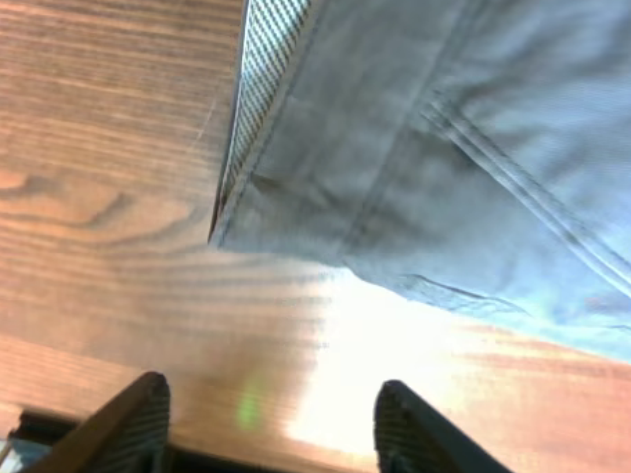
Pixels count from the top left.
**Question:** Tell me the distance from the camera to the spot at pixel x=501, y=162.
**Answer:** 0.145 m

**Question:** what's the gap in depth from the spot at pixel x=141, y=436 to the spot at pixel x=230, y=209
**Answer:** 0.094 m

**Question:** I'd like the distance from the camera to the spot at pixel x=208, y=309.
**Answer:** 0.205 m

